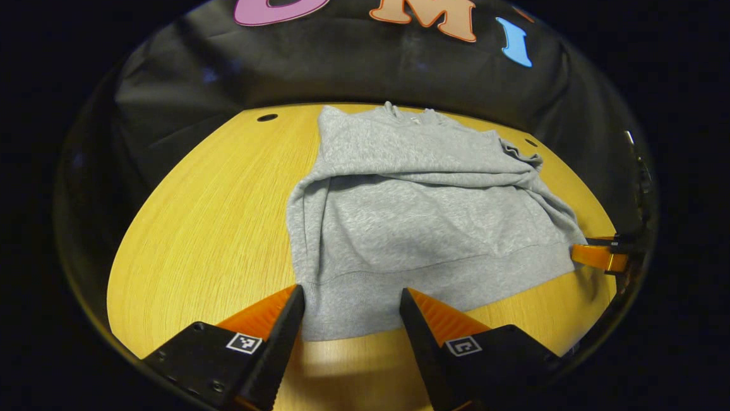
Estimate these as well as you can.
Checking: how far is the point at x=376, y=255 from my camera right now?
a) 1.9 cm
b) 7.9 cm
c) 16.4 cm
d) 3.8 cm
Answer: c)
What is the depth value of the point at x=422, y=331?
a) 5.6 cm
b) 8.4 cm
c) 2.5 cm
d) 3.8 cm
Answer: b)
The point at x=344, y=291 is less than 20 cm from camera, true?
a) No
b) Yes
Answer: b)
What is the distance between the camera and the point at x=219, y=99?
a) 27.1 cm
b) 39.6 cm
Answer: b)
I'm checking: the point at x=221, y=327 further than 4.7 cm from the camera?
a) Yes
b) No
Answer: a)
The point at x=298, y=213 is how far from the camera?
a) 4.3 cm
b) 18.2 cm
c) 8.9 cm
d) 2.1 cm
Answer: b)
